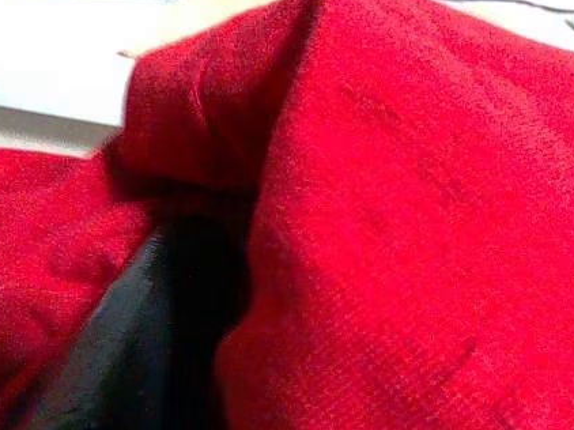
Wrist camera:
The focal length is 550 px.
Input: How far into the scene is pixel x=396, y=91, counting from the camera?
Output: roughly 5.9 centimetres
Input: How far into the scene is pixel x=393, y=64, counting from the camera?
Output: roughly 6.1 centimetres
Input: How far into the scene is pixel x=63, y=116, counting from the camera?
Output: roughly 34.9 centimetres
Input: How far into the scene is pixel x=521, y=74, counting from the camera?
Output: roughly 6.5 centimetres
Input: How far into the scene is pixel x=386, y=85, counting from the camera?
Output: roughly 6.0 centimetres
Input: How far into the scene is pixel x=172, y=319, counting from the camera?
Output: roughly 6.8 centimetres
